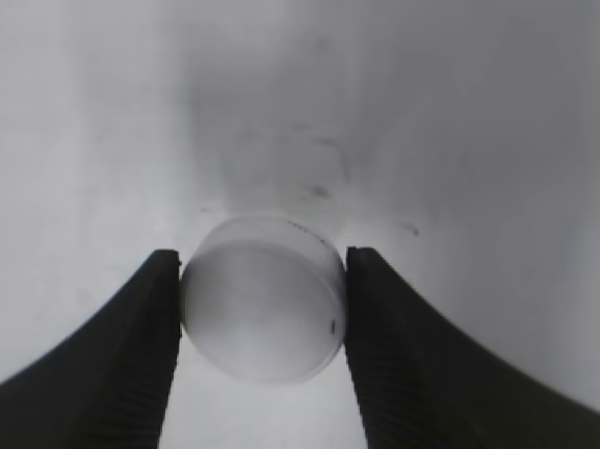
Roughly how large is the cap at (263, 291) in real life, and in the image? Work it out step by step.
Actual size ≈ 3.7 cm
Edge pixels: (263, 216), (263, 384)
Size in the image = 384 - 216 = 168 px
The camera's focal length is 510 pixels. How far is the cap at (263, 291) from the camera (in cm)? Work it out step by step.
Distance = focal length × actual size / size in the image = 510 × 3.7 / 168 = 11.2 cm
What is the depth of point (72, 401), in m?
0.065
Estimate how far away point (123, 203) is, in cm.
15.2
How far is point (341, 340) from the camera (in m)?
0.109
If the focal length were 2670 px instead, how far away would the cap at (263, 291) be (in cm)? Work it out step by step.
Distance = focal length × actual size / size in the image = 2670 × 3.7 / 168 = 58.8 cm
